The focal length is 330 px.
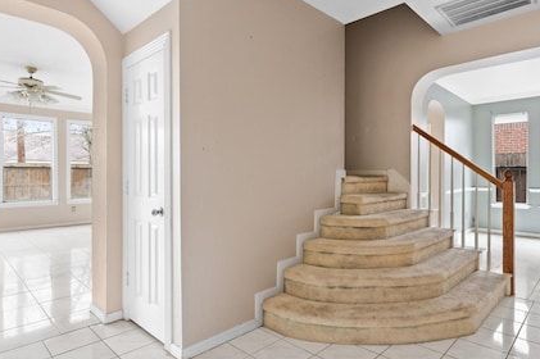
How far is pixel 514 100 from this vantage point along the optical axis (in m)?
6.82

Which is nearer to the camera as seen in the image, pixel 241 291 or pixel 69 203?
pixel 241 291

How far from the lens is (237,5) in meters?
2.69

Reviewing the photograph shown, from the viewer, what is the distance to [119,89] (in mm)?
2917

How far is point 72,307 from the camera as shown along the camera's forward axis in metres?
3.26

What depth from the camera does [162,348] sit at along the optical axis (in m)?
2.48

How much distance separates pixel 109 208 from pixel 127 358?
1.20 m

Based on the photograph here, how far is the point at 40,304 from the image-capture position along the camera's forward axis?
3.33 m

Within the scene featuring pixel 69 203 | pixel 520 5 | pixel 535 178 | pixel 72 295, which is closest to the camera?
pixel 520 5

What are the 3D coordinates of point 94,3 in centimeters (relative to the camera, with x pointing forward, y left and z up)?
(272, 142, 143)

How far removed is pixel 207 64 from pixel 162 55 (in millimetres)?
343

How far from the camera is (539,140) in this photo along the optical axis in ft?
21.6

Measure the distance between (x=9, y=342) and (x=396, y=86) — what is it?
14.5 ft

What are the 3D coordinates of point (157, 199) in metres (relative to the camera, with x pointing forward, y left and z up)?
(2.55, 0.86, -0.15)

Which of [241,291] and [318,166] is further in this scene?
[318,166]

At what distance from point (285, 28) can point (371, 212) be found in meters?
2.06

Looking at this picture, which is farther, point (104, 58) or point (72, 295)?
point (72, 295)

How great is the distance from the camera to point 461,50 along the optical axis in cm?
344

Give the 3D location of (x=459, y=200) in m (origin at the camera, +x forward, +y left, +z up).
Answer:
(6.64, -3.83, -0.42)

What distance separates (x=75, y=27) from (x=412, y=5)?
9.77 feet

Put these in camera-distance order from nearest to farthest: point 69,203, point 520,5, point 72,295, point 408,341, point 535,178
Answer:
point 408,341, point 520,5, point 72,295, point 535,178, point 69,203

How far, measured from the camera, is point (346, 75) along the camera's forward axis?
4331 millimetres

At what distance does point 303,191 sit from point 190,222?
4.23ft
